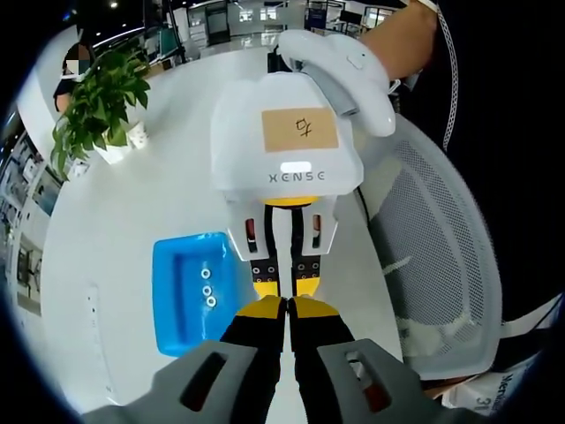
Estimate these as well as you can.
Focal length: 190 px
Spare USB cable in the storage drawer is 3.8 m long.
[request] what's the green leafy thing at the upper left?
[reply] A potted plant
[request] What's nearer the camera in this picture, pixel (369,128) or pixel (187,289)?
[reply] Pixel (369,128)
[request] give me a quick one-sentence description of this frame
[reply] A fisheye view of a white table with a gripper labelled XENSE, a shallow blue tray holding small white rings, a potted plant and a grey mesh-backed chair.
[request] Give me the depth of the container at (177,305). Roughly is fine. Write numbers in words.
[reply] Twenty-three centimetres
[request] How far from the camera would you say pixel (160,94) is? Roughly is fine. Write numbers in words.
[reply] Sixty-three centimetres
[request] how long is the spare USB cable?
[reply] 3.8 m
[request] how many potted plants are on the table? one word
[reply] One
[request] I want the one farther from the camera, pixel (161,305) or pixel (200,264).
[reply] Pixel (200,264)
